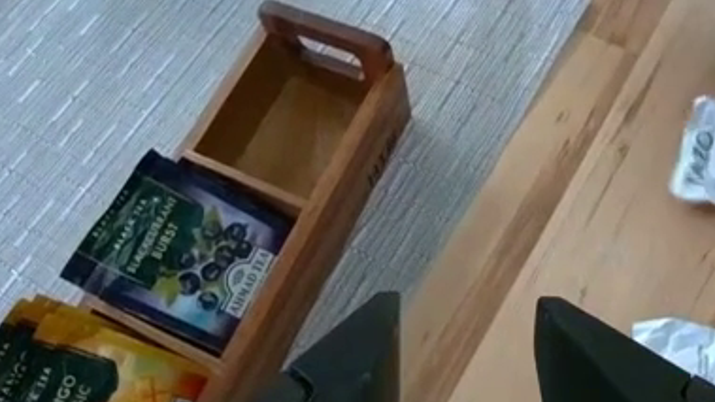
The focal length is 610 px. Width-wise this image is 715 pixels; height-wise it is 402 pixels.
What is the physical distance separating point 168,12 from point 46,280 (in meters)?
0.177

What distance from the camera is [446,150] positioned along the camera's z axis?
0.328 meters

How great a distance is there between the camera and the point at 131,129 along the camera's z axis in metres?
0.369

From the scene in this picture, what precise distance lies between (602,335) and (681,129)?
0.268 m

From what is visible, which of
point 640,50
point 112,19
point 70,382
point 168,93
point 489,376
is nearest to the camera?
point 70,382

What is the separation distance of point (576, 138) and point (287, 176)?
0.155 metres

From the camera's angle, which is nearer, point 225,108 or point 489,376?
point 489,376

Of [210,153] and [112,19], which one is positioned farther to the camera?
[112,19]

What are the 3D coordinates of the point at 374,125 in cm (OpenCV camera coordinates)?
(0.9, -3.6, 29.4)

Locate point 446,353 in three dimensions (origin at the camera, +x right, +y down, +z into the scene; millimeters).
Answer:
(43, 73, 286)

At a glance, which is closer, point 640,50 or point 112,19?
point 640,50

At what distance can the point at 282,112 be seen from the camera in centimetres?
34.4

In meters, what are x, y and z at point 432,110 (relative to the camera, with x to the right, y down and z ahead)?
(0.043, -0.050, 0.339)

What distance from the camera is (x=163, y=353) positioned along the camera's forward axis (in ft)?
0.878

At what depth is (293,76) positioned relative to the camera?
347 millimetres

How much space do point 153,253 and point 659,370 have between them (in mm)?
233

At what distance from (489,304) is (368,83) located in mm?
125

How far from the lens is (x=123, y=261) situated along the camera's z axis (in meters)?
0.267

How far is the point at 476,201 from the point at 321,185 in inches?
3.34

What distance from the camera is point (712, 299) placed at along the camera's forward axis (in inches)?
10.71

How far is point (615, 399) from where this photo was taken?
70 mm

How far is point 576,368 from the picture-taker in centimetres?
8.2

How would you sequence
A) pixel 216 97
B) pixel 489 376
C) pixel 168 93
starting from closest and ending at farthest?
pixel 489 376 → pixel 216 97 → pixel 168 93
